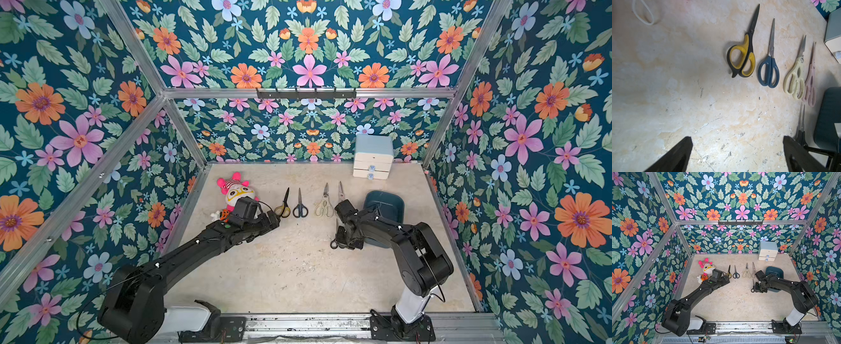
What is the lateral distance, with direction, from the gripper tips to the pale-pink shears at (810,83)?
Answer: 9.6 inches right.
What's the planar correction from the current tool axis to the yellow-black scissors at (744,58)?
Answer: 0.4 inches right and 1.9 inches up.
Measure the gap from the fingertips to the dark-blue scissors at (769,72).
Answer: 6.7 inches.
